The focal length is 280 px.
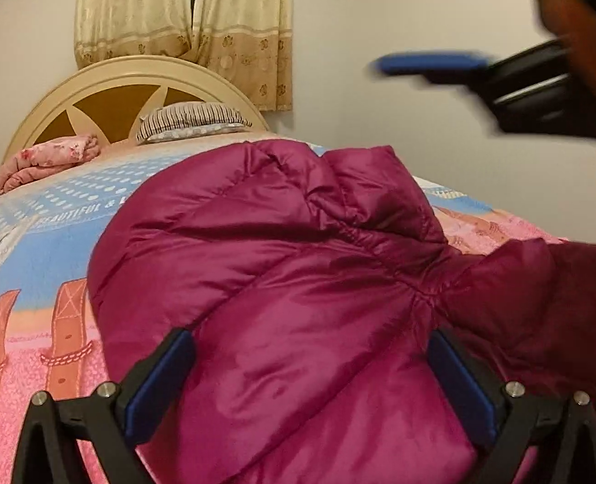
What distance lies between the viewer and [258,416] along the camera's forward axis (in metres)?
0.085

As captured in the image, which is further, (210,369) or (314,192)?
(314,192)

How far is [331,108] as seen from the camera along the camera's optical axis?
1921 mm

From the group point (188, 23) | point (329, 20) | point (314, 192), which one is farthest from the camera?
point (329, 20)

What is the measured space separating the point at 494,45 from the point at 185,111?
1568 millimetres

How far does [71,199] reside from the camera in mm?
531

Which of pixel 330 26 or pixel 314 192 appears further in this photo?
pixel 330 26

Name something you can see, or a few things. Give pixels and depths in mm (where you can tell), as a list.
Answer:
- headboard (130,75): 1164 mm
- striped pillow (194,120): 1280 mm
- jacket (299,303)

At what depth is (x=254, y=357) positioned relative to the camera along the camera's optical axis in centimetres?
9.7

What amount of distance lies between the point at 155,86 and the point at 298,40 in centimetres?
99.7

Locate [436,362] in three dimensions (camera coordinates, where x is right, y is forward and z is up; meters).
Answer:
(0.056, 0.095, -0.048)

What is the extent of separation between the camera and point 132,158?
88.6cm

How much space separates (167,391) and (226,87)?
176.4 centimetres

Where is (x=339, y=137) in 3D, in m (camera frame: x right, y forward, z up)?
(0.300, 1.953, 0.771)

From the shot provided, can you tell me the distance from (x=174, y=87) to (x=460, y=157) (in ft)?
5.281

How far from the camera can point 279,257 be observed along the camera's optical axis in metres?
0.130

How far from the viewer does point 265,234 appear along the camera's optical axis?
139mm

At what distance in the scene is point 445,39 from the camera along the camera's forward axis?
3.220 ft
